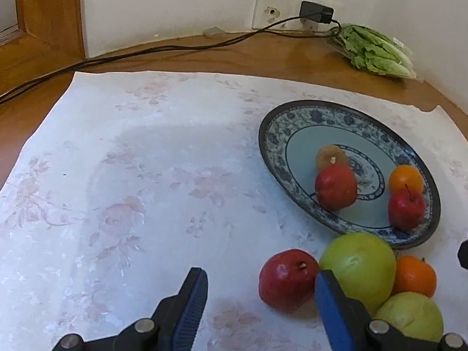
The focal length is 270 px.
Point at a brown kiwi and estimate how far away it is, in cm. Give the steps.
Location: (331, 154)
Edges: (315, 160), (345, 153)
Size in pixels = √((345 − 315)² + (160 − 153)²) = 31 px
Physical size ≈ 2.4 cm
Depth = focal length × physical size ÷ size in pixels = 270 × 2.4 ÷ 31 = 20.9 cm
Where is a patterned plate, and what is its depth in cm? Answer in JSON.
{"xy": [295, 129], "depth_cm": 23.9}
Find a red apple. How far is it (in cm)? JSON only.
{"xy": [288, 275], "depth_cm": 12.4}
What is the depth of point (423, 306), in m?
0.113
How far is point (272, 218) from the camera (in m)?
0.180
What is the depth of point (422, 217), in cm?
17.5
